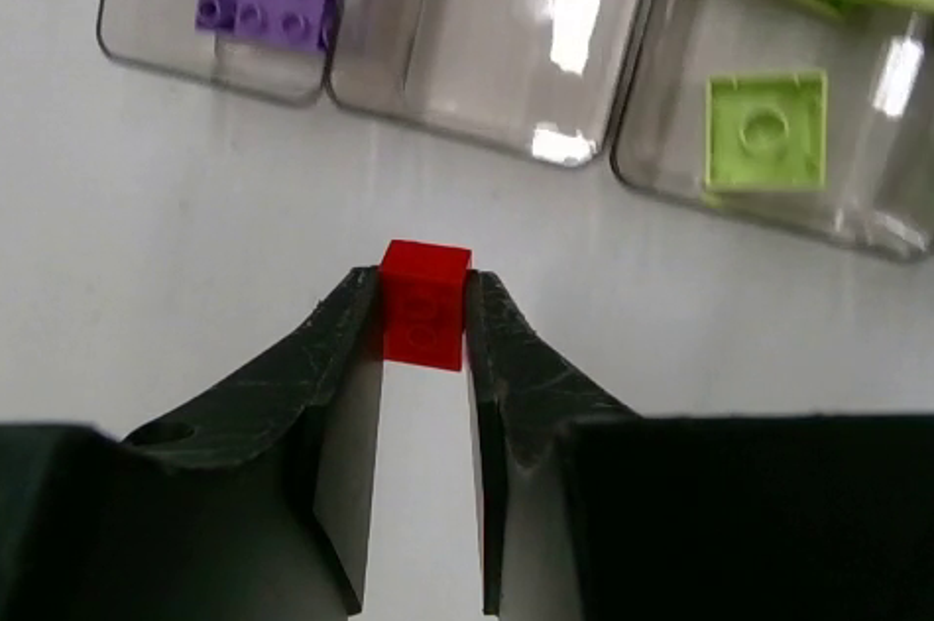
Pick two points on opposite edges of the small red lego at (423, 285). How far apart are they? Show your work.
True span ≈ 2.1 cm
Edge pixels: (416, 363), (427, 244)
Span in pixels = √((427 - 416)² + (363 - 244)²) = 120 px
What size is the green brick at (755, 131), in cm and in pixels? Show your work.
True span ≈ 3.1 cm
Edge pixels: (706, 131), (824, 131)
Span in pixels = 824 - 706 = 118 px
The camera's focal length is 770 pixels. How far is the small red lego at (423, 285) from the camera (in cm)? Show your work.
Distance = focal length × true span / span in pixels = 770 × 2.1 / 120 = 13.5 cm
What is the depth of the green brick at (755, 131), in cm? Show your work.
Distance = focal length × true span / span in pixels = 770 × 3.1 / 118 = 20.2 cm
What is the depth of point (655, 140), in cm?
24.3
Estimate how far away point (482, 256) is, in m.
0.263
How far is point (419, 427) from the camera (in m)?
0.274
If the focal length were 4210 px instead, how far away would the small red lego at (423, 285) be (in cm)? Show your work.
Distance = focal length × true span / span in pixels = 4210 × 2.1 / 120 = 73.7 cm
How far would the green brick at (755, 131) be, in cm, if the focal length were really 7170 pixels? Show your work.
Distance = focal length × true span / span in pixels = 7170 × 3.1 / 118 = 188.4 cm
